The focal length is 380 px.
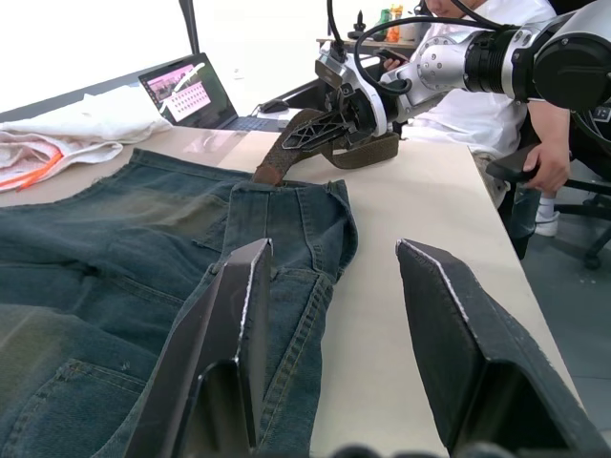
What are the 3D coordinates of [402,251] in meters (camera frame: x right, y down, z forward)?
(0.025, 0.006, 0.097)

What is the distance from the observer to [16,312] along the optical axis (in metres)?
0.294

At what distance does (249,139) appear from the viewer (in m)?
0.679

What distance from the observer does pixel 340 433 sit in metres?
0.231

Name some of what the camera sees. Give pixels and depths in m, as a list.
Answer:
- seated person (544, 172): 0.837 m

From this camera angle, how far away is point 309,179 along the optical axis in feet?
1.724

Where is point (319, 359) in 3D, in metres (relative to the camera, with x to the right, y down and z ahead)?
(0.010, 0.088, 0.256)

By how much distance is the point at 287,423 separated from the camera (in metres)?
0.216

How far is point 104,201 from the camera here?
465 millimetres

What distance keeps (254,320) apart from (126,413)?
0.679 ft

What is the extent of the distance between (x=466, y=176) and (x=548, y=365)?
1.687 ft

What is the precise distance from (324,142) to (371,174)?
121 millimetres

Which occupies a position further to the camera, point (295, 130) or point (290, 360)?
point (295, 130)

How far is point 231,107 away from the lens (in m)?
1.285

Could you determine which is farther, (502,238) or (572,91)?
(502,238)

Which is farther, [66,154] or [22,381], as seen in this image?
[66,154]

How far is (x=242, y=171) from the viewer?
53.7 cm

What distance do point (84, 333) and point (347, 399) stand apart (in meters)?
0.191
